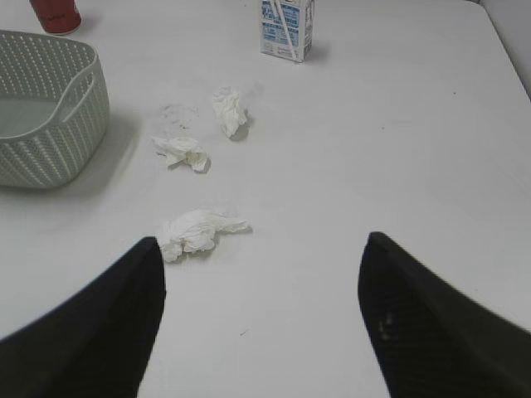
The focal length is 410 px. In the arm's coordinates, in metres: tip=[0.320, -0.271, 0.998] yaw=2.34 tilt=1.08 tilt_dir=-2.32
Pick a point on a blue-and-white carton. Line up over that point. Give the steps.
Blue-and-white carton: pixel (291, 28)
Spot straight below the gripper: below the image
Gap right in the image ≈ 0.027 m
Gap up in the image ≈ 0.403 m
Image right, in the arm's axes = (cos(yaw), sin(yaw)) = (cos(2.34), sin(2.34)) = (-0.696, 0.718)
Image up, in the arm's axes = (-sin(yaw), cos(yaw)) = (-0.718, -0.696)
Move = gap right * image right + gap up * image up = 0.027 * (-0.696, 0.718) + 0.403 * (-0.718, -0.696) = (-0.308, -0.261) m
Goal = tip + move = (0.320, -0.271) + (-0.308, -0.261) = (0.012, -0.532) m
Distance to move = sqrt((-0.308)^2 + (-0.261)^2) = 0.404 m
Lined up before moving (within 0.02 m)? 0.404 >= 0.02, so no
